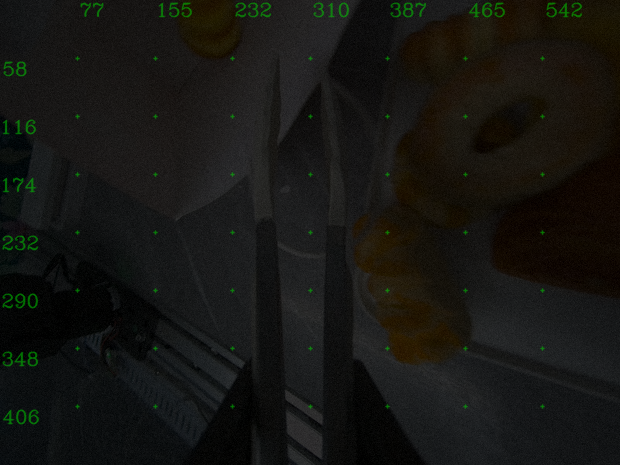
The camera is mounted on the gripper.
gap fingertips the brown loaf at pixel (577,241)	19.2 cm
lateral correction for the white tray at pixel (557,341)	right
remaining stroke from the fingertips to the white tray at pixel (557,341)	7.2 cm
